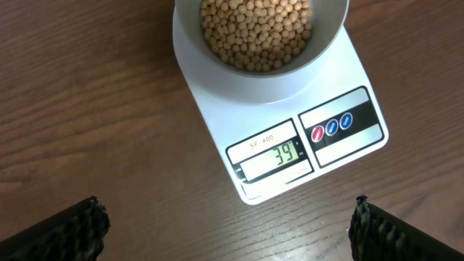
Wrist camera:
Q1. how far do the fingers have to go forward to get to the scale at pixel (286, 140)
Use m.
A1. ~0.140 m.

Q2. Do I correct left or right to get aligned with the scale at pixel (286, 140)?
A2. Right.

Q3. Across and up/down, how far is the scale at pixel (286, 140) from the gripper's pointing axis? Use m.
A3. Right by 0.052 m and down by 0.046 m.

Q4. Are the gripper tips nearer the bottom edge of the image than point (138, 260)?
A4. No.

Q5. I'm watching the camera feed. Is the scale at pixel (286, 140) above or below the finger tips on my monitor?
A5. Above.

